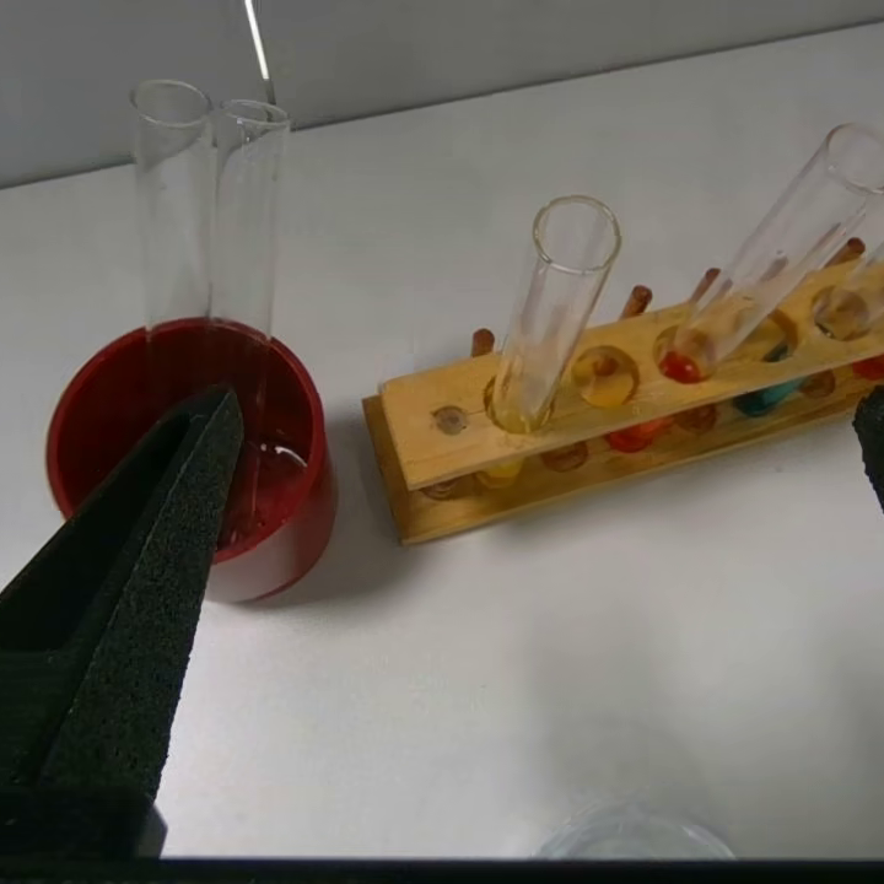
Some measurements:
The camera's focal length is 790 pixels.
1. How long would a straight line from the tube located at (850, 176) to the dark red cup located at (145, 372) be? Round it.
22 centimetres.
